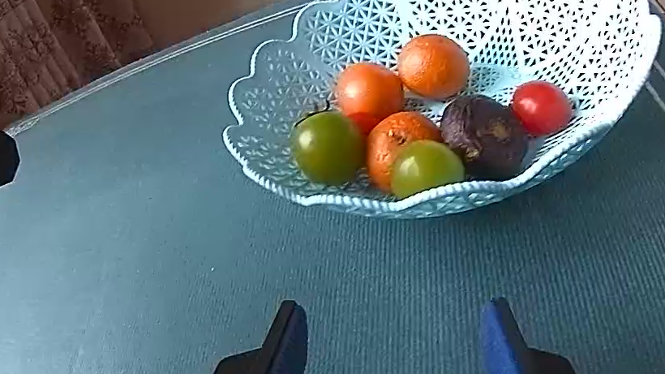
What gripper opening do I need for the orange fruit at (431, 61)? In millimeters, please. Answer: 39 mm.
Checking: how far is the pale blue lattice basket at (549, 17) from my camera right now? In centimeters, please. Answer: 27.7 cm.
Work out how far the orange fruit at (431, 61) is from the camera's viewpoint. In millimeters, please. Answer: 259 mm.
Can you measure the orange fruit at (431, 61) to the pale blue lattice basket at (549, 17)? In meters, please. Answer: 0.083 m.
